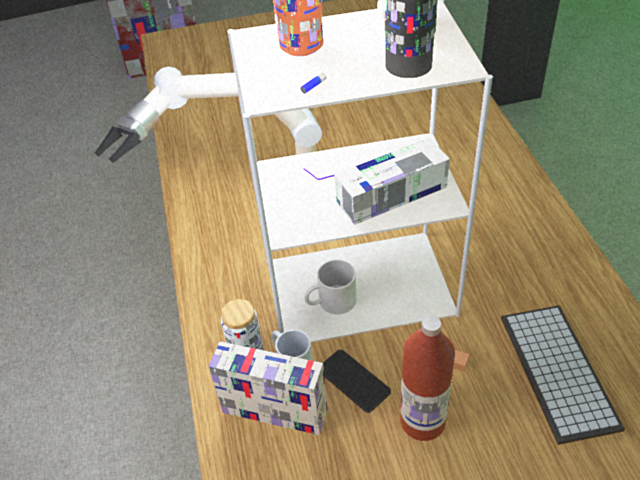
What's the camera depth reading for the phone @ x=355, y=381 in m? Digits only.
1.45

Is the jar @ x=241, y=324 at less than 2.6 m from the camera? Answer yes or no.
Yes

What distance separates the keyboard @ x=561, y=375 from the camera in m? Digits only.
1.42

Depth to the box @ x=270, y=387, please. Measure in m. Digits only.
1.30

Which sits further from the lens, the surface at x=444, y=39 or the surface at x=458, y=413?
surface at x=458, y=413

